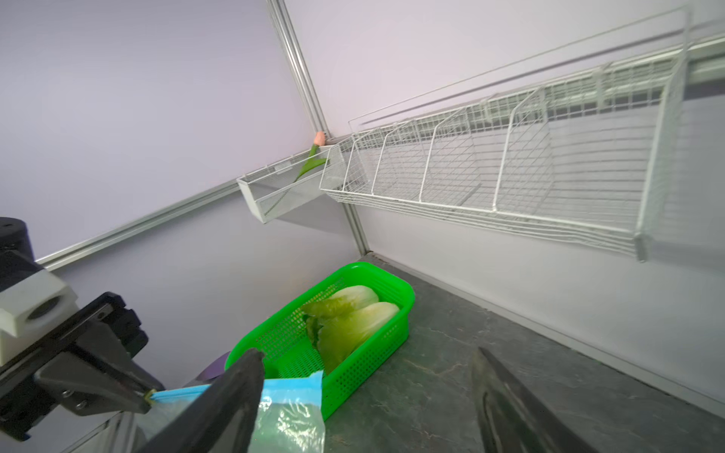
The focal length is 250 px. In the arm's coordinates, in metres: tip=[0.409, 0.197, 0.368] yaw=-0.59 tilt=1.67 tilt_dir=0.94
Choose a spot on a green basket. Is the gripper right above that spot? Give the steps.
Green basket: pixel (377, 353)
Spot straight below the gripper: below the picture
Error right in the picture ≈ -0.078 m
Error up in the picture ≈ 0.298 m
Picture right, in the arm's axes = (cos(yaw), sin(yaw)) = (cos(-0.59), sin(-0.59)) = (0.831, -0.556)
Picture up, in the arm's axes = (-sin(yaw), cos(yaw)) = (0.556, 0.831)
Move = error right · picture right + error up · picture up = -0.078 · (0.831, -0.556) + 0.298 · (0.556, 0.831) = (0.101, 0.291) m
New position = tip + move = (0.409, 0.197) + (0.101, 0.291) = (0.510, 0.488) m
Length of the move = √(0.101² + 0.291²) = 0.308 m
Lined up (within 0.02 m)? 0.308 ≥ 0.02, so no
